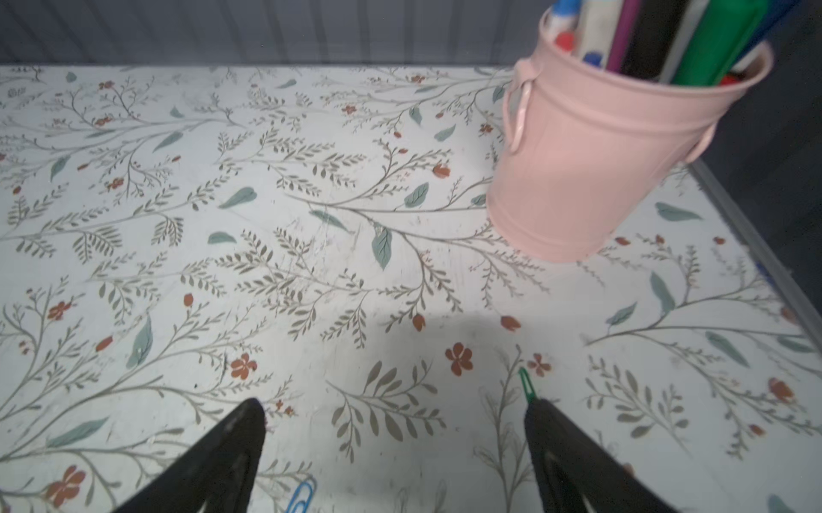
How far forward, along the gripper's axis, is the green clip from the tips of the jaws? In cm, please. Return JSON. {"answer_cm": 5.7}
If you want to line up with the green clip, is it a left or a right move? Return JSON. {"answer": "right"}
